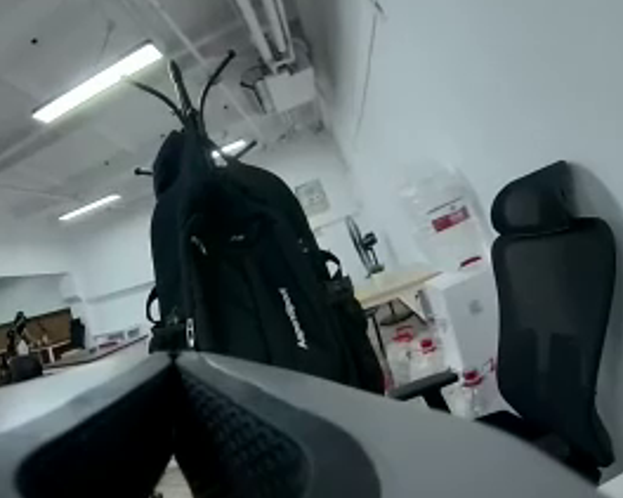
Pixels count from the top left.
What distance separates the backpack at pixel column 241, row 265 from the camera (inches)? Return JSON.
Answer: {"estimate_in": 23.1}
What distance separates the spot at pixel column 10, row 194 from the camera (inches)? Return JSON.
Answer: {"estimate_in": 151.5}
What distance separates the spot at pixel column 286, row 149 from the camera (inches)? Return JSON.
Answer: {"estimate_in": 196.6}
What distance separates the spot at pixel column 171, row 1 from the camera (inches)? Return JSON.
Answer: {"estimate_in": 91.8}
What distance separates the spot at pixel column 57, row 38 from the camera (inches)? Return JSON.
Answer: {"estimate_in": 82.2}
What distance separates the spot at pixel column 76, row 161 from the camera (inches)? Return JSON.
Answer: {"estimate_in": 150.0}
